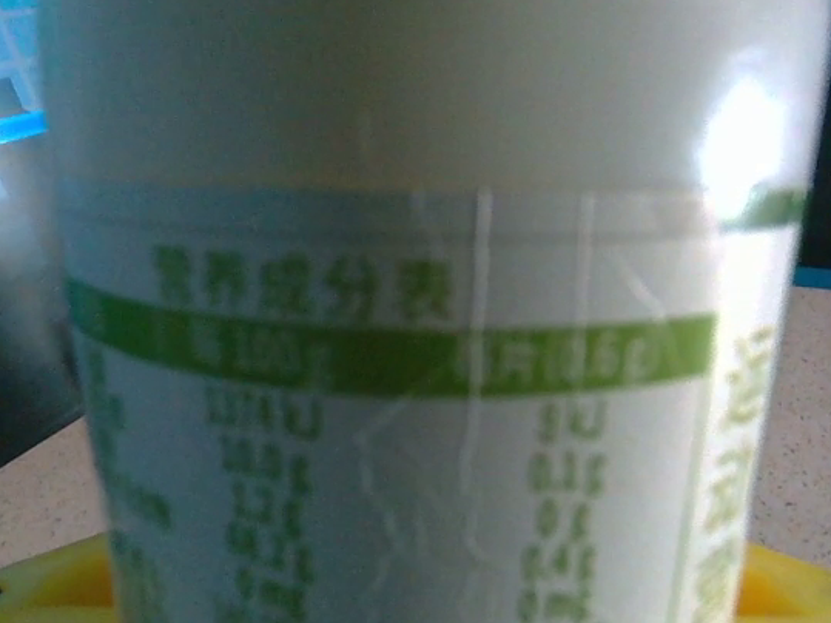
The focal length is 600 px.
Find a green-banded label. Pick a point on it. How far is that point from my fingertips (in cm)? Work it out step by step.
Where the fingertips would meet: at (415, 531), depth ≈ 9.3 cm
Green-banded label: at (370, 361), depth ≈ 4.1 cm
Forward = object depth - fingertip depth = 4.1 - 9.3 = -5.2 cm
Right of the fingertips ≈ -0.4 cm
Down from the fingertips ≈ -3.1 cm
Total distance = √(forward² + right² + down²) = √((-5.2)² + (-0.4)² + (-3.1)²) = 6.1 cm
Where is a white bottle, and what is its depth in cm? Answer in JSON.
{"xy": [429, 218], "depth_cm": 4.0}
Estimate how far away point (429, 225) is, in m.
0.040
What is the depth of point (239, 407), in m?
0.043
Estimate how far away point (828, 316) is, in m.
0.506
